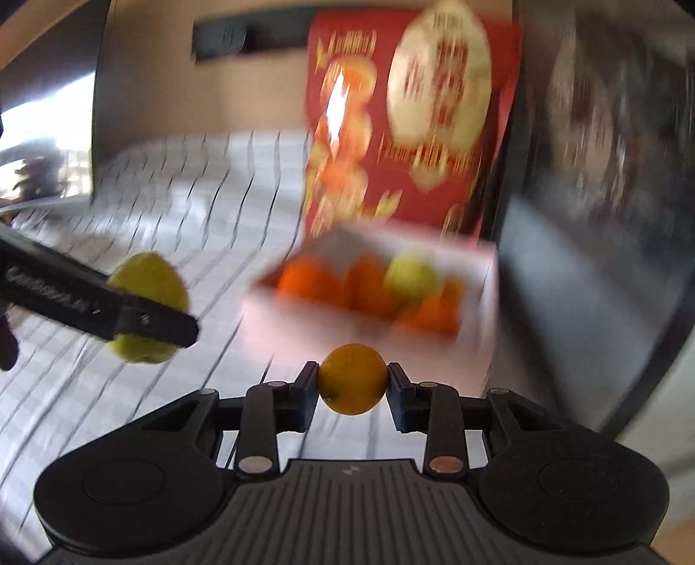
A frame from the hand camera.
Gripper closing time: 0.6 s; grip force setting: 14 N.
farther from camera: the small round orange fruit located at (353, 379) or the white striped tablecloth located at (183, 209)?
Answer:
white striped tablecloth
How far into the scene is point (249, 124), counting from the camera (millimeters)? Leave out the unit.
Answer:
457
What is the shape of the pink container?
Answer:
The pink container is rectangular.
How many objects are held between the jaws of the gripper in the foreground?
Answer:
One object
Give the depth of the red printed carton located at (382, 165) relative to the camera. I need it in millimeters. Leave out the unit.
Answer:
358
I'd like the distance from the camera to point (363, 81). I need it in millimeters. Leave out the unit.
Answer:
324
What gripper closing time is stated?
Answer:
The stated gripper closing time is 0.6 s.
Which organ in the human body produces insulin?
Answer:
The pancreas
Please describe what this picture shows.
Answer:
A black gripper holds a small round orange object above a surface covered with a white lined cloth, with a pink container of orange and yellow-green items, a red printed package and another dark gripper behind it.
